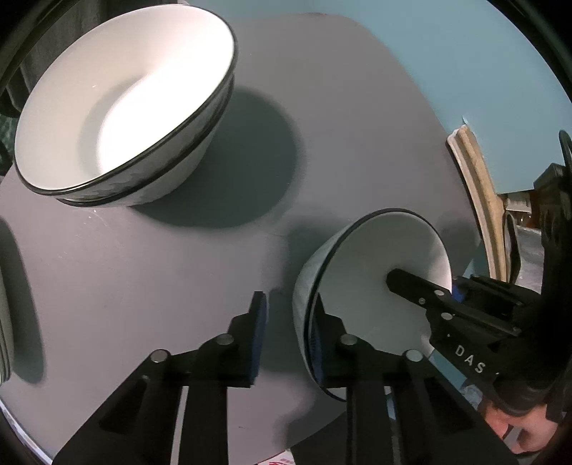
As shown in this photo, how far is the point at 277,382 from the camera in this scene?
0.429ft

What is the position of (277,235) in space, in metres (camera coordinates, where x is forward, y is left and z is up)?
(0.136, 0.005, 0.004)

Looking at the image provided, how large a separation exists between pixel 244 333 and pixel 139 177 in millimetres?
72

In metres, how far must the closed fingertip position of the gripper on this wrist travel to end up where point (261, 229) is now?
0.044

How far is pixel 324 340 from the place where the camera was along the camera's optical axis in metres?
0.077

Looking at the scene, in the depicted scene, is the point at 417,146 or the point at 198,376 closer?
the point at 198,376

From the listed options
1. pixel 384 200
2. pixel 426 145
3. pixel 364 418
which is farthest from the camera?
pixel 426 145

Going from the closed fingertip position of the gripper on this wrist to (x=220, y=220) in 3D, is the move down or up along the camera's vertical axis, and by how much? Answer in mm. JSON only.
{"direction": "up", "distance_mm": 47}

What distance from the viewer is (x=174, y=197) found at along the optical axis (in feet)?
0.389

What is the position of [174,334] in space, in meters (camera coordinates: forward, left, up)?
(0.114, 0.068, -0.057)

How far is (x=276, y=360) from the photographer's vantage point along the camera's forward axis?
0.432 feet

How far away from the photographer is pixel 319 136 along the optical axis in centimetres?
14.9

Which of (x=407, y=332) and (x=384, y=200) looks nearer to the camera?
(x=407, y=332)

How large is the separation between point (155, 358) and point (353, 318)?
0.415ft

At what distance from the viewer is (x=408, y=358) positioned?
0.208ft

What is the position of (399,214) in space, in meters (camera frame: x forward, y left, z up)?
(0.101, -0.058, 0.014)

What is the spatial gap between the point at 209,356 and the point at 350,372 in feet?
0.165

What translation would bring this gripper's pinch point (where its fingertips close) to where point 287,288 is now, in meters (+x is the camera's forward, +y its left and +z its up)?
(0.006, -0.002, 0.005)

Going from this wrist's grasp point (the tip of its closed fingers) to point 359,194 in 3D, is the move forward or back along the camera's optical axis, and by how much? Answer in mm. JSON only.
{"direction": "forward", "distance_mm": 25}

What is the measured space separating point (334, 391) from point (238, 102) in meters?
0.185

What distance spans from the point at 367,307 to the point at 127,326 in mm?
165

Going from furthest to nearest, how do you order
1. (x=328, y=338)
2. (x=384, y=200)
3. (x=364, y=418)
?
(x=384, y=200)
(x=328, y=338)
(x=364, y=418)

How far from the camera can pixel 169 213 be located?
0.385 feet

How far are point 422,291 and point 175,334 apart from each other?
156 mm

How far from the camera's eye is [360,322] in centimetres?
14.5

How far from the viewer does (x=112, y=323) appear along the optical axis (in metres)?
0.101
